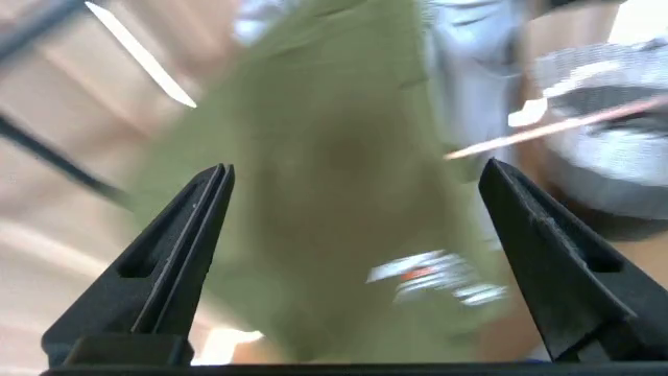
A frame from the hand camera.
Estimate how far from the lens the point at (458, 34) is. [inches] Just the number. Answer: 15.7
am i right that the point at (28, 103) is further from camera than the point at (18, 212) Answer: no
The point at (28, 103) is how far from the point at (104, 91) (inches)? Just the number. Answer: 4.7
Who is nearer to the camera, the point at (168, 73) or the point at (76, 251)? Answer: point at (168, 73)
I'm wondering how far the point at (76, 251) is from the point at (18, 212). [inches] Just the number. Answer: 6.4
